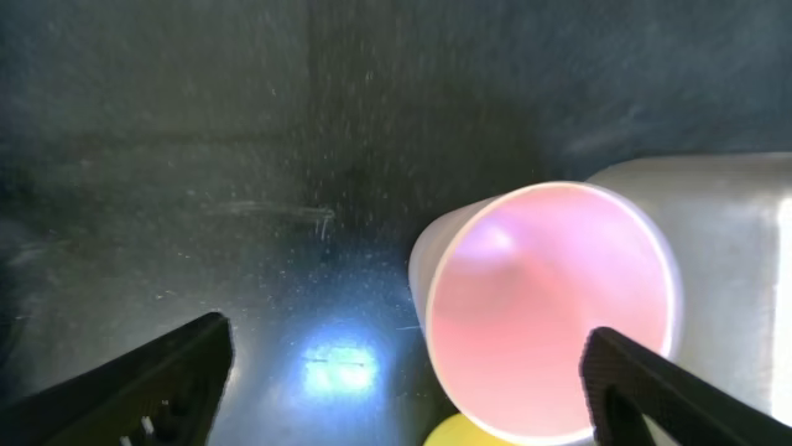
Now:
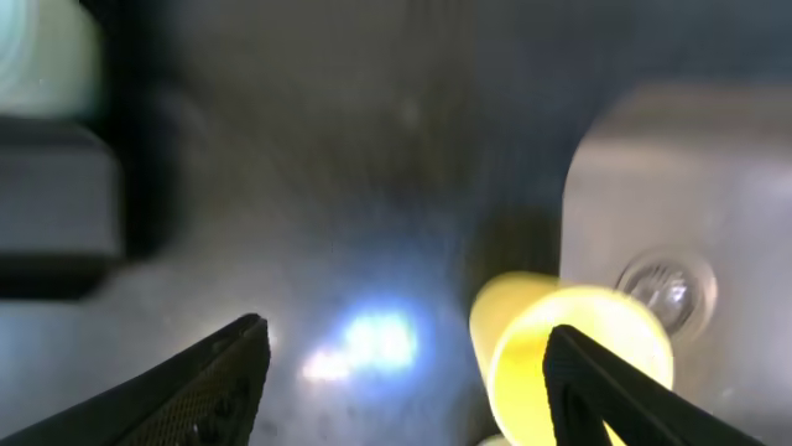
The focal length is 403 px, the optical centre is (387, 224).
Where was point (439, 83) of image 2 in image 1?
[361, 170]
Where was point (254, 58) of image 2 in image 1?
[94, 154]
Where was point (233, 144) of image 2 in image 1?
[73, 277]
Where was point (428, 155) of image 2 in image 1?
[353, 265]
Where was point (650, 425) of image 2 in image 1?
on the gripper
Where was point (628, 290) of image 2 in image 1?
hidden
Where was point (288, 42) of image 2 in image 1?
[145, 129]
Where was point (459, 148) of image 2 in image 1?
[392, 251]
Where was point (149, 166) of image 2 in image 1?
out of view
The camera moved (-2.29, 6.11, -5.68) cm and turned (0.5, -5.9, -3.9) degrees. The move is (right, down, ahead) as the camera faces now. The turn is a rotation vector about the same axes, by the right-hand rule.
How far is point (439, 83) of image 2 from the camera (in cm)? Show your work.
Same point in image 1: (361, 170)
Lens distortion: small
Corrected for the turn = (361, 170) rotated by (-0.5, 5.9, 3.9) degrees = (406, 173)
Disparity in y = 173 - 83 = 90 px
Pixels from centre = 173 - 224 = -51 px
Depth = (focal length × move down - pixels from centre × move ahead) / disparity = (403 × 6.11 - (-51) × (-5.68)) / 90 = (2462.33 - 289.68) / 90 = 2172.65 / 90 = 24.1 cm
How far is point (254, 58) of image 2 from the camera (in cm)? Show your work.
Same point in image 1: (94, 154)
Lens distortion: small
Corrected for the turn = (94, 154) rotated by (-0.5, 5.9, 3.9) degrees = (158, 145)
Disparity in x = 158 - 254 = -96 px
Pixels from centre = 158 - 387 = -229 px
Depth = (focal length × move right - pixels from centre × move ahead) / disparity = (403 × (-2.29) - (-229) × (-5.68)) / (-96) = (-922.87 - 1300.72) / (-96) = -2223.59 / (-96) = 23.2 cm
